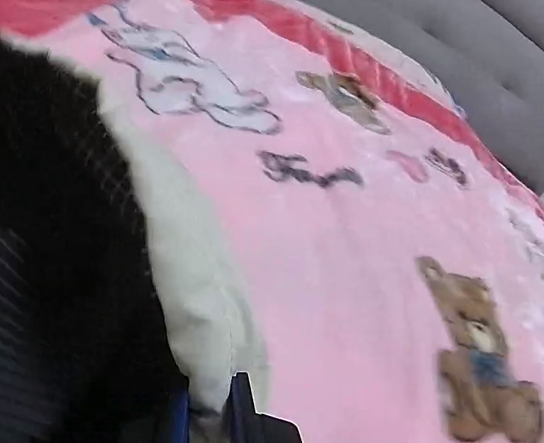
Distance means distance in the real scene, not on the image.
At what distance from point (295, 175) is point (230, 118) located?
10.5 cm

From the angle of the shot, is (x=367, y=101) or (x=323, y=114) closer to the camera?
(x=323, y=114)

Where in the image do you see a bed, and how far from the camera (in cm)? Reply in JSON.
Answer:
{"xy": [352, 272], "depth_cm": 37.4}

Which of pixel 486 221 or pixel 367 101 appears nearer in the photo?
pixel 486 221

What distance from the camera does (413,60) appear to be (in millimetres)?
1164

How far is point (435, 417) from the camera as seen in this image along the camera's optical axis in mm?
290

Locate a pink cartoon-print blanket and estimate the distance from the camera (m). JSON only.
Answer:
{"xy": [338, 328], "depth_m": 0.315}

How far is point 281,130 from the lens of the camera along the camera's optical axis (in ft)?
1.716

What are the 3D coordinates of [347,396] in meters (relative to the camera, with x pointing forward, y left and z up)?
(0.271, -0.053, -0.114)

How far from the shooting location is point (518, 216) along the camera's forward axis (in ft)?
2.583

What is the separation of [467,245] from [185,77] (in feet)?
1.371

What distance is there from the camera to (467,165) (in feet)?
2.602

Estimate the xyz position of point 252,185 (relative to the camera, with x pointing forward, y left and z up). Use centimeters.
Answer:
(40.2, 1.7, 3.3)

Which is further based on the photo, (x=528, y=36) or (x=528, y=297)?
(x=528, y=36)

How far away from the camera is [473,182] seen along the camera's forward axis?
2.400 feet

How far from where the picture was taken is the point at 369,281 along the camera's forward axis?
375mm

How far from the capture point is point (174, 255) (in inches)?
4.04

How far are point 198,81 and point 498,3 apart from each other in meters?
1.095

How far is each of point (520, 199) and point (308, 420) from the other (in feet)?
2.958
